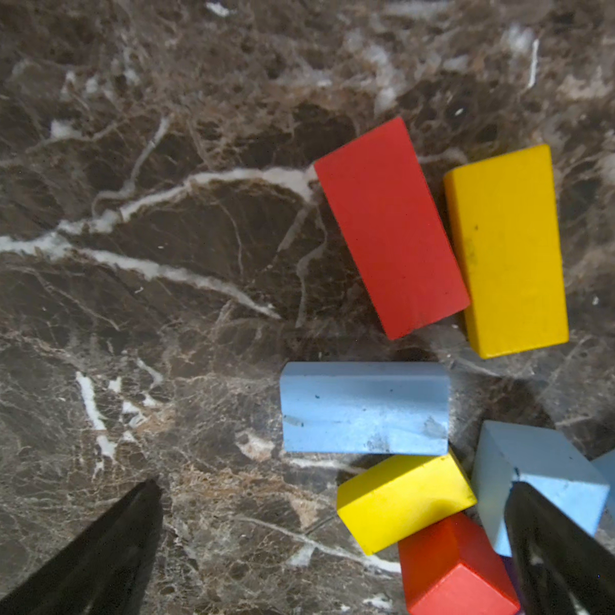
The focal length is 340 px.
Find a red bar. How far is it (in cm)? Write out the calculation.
Pixel: (372, 178)
Endpoints: (356, 139), (435, 321)
Apparent size = sqrt((435 - 356)^2 + (321 - 139)^2) = 198 px
Physical size: about 5.9 cm
Distance from the camera = focal length * physical size / apparent size = 340 * 5.9 / 198 = 10.1 cm
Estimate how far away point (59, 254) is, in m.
0.135
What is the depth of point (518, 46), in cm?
10.8
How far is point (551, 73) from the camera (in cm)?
10.9
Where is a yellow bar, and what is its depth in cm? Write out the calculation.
Pixel: (498, 190)
Endpoints: (495, 157), (523, 350)
Apparent size = sqrt((523 - 495)^2 + (350 - 157)^2) = 195 px
Physical size: about 5.9 cm
Distance from the camera = focal length * physical size / apparent size = 340 * 5.9 / 195 = 10.3 cm
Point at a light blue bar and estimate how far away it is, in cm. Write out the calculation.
Pixel: (351, 406)
Endpoints: (281, 405), (448, 409)
Apparent size = sqrt((448 - 281)^2 + (409 - 405)^2) = 167 px
Physical size: about 5.9 cm
Distance from the camera = focal length * physical size / apparent size = 340 * 5.9 / 167 = 12.0 cm
